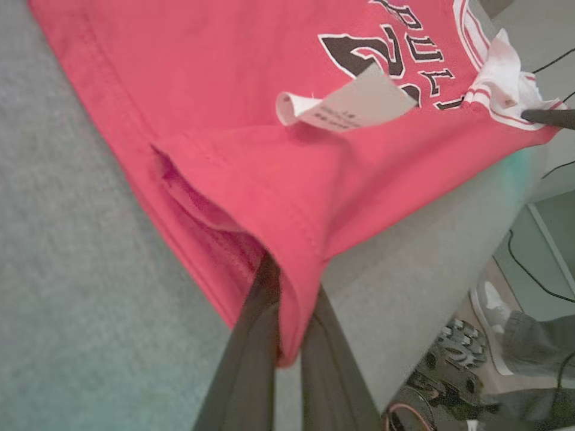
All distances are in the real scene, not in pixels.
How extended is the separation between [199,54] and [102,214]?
0.09m

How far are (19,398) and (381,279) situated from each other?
17.8 cm

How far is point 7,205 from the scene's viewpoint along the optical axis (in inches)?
3.72

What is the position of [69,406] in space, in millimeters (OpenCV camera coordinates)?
(-73, 64, 91)

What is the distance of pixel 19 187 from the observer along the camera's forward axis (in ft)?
0.32

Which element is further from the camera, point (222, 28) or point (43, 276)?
point (222, 28)

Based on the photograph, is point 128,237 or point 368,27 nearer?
point 128,237

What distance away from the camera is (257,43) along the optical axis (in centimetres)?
16.3

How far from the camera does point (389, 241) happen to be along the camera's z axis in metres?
0.20

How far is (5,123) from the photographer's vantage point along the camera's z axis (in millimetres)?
100

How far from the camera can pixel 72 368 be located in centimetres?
9.3

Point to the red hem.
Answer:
[285, 258]

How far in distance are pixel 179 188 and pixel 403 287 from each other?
0.522ft

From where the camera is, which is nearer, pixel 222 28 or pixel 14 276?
pixel 14 276

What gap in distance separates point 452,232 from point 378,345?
12.5cm

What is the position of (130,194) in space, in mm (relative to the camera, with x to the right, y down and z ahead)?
(-62, -8, 116)

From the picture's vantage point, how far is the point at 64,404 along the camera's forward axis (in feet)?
0.30

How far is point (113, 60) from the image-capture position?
0.400 ft
